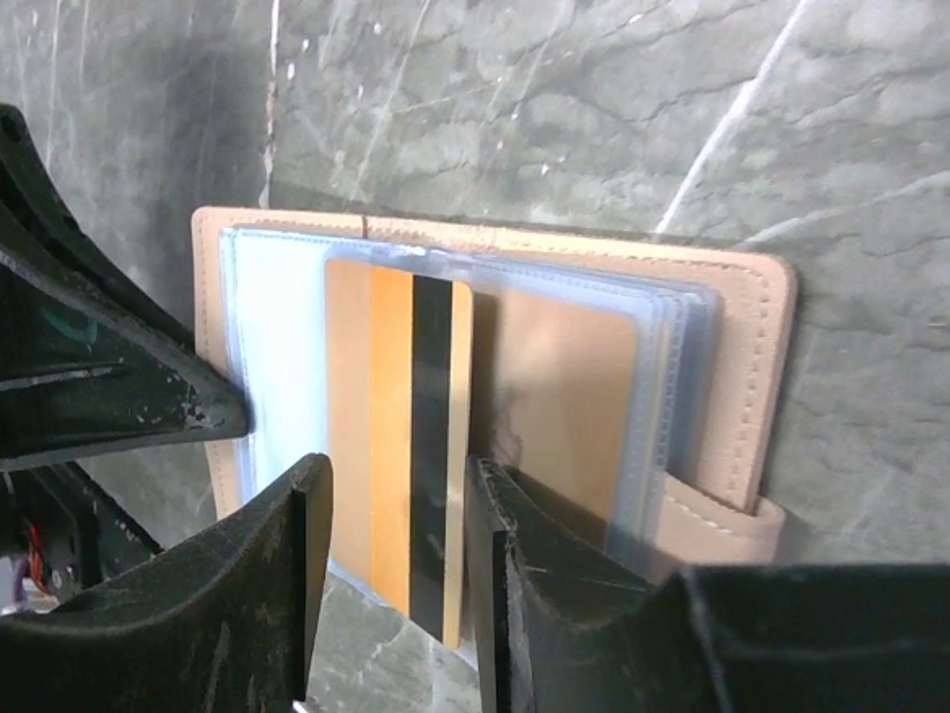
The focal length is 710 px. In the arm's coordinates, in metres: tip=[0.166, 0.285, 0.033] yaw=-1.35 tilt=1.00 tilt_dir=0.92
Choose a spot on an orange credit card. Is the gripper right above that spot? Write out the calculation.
Orange credit card: pixel (391, 440)
Where the gripper would land: (440, 463)
Error right in the image ~ -0.017 m
Error up in the image ~ 0.003 m
Image right, in the arm's axes = (cos(yaw), sin(yaw)) = (cos(-1.35), sin(-1.35)) = (0.219, -0.976)
Image up, in the arm's axes = (-sin(yaw), cos(yaw)) = (0.976, 0.219)
Move = error right * image right + error up * image up = -0.017 * (0.219, -0.976) + 0.003 * (0.976, 0.219) = (-0.001, 0.017) m
Target = tip + move = (0.166, 0.285) + (-0.001, 0.017) = (0.165, 0.302) m
Distance to move = sqrt((-0.001)**2 + 0.017**2) = 0.017 m
Lined up (within 0.02 m)? 0.017 < 0.02, so yes
